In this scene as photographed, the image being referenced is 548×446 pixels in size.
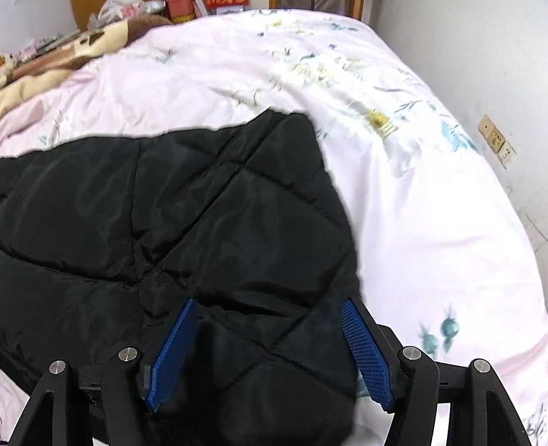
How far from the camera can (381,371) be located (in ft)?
0.217

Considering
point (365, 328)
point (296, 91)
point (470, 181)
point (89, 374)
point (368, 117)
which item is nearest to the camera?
point (89, 374)

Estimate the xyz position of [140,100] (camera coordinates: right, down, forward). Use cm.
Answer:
(-25.7, -24.1, 42.1)

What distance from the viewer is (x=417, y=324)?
0.598 ft

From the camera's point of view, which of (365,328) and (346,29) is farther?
(346,29)

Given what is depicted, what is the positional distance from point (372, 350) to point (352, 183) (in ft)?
0.725

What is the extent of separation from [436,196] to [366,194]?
79mm

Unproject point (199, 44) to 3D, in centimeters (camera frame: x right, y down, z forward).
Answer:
(-20.4, -50.3, 58.7)

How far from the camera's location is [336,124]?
1.048 ft

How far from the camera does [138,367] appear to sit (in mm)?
65

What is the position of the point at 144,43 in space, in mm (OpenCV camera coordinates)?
(-469, -671, 708)

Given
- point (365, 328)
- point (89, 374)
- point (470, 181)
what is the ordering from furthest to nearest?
1. point (470, 181)
2. point (365, 328)
3. point (89, 374)

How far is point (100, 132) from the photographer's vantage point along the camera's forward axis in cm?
38.6

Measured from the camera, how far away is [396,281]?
20.6 centimetres

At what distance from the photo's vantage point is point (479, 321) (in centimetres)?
16.8

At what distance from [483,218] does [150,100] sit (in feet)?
1.810

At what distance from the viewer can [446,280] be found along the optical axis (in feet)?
0.643

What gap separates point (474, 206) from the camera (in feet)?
0.732

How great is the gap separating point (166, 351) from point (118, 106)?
52.8 centimetres

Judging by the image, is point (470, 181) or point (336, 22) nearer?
point (470, 181)

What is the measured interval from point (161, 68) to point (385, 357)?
0.664 meters

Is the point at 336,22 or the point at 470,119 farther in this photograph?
the point at 470,119

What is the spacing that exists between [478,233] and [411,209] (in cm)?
8.1
